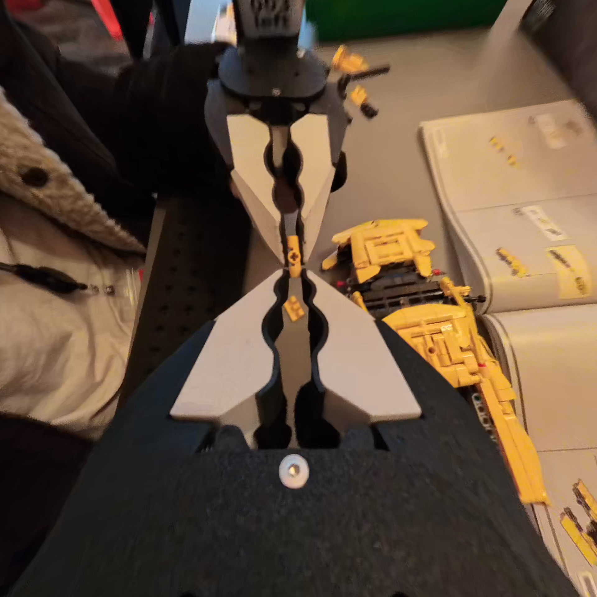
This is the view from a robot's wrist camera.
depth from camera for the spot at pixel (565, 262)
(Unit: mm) 234 mm.
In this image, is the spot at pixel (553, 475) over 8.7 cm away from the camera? Yes.
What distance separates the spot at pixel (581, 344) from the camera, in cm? 21.3 cm.
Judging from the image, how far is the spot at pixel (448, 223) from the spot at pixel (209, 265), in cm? 27.6 cm.
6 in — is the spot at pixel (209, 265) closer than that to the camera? No.
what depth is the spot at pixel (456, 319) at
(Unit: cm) 19.2 cm.
